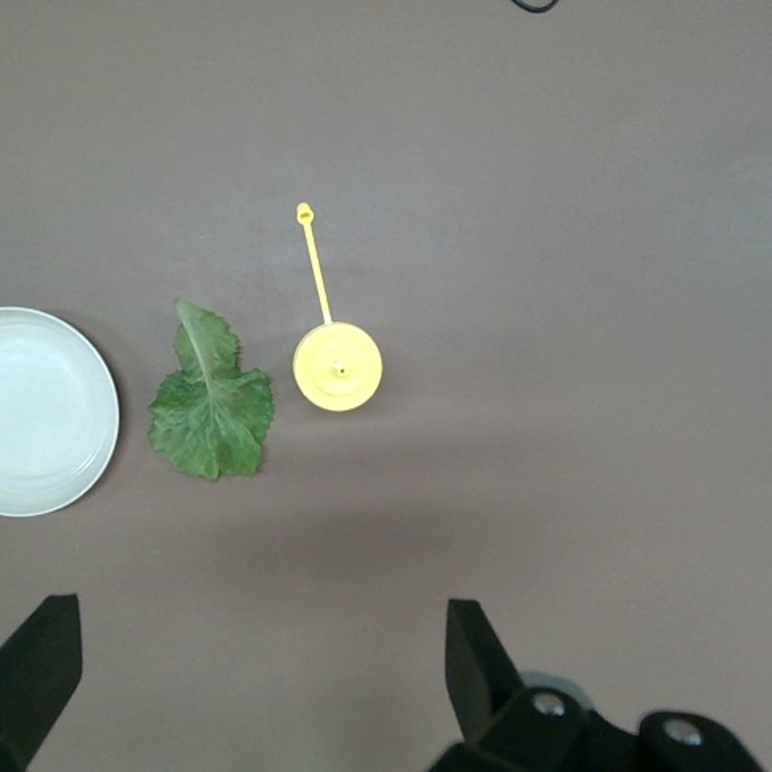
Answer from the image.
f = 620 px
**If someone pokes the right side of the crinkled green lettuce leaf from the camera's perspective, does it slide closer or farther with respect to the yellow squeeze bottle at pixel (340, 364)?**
Farther.

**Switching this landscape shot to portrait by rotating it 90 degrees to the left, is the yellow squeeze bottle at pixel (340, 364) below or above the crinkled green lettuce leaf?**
Above.

